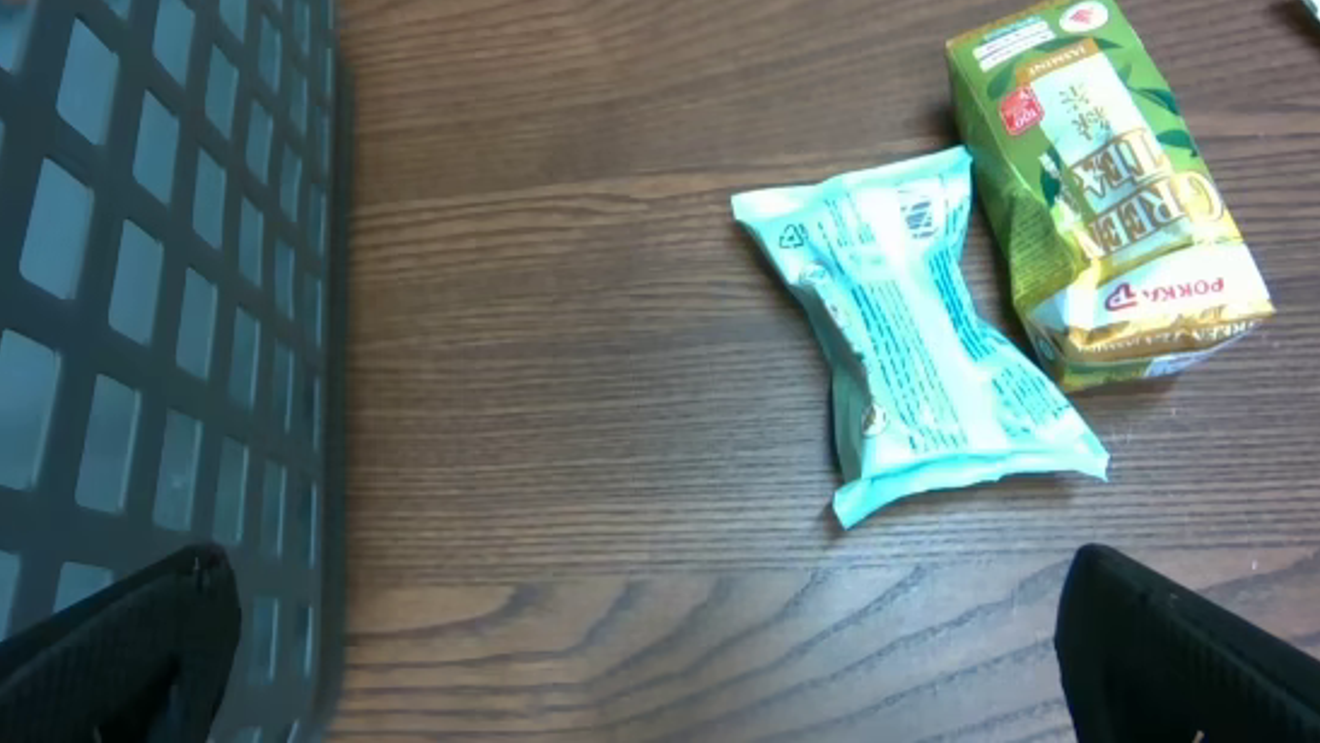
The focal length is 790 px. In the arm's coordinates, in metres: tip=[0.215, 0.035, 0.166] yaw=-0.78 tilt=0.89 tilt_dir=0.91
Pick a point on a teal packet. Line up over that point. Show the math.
Teal packet: at (954, 418)
Where the gripper would land: (706, 638)
Offset right in the image: about 0.079 m
Offset up in the image: about 0.061 m
Image right, in the arm's axes = (cos(yaw), sin(yaw)) = (cos(-0.78), sin(-0.78)) = (0.711, -0.703)
Image up, in the arm's axes = (-sin(yaw), cos(yaw)) = (0.703, 0.711)
Move = offset right * image right + offset up * image up = 0.079 * (0.711, -0.703) + 0.061 * (0.703, 0.711) = (0.099, -0.012) m
New position = tip + move = (0.215, 0.035) + (0.099, -0.012) = (0.314, 0.023) m
Distance to move = sqrt(0.099^2 + (-0.012)^2) = 0.100 m
Lined up already (within 0.02 m)? 0.100 >= 0.02, so no
